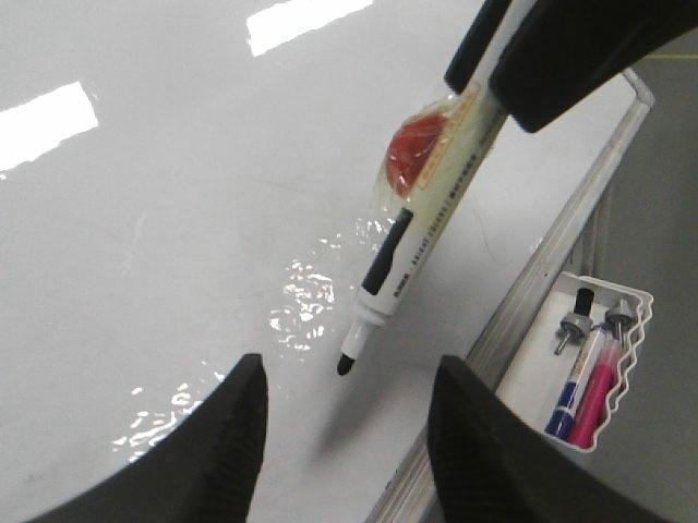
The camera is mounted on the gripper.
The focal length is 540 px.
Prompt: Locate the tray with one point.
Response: (524, 381)

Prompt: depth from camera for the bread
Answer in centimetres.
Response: No bread in view, so I can't say.

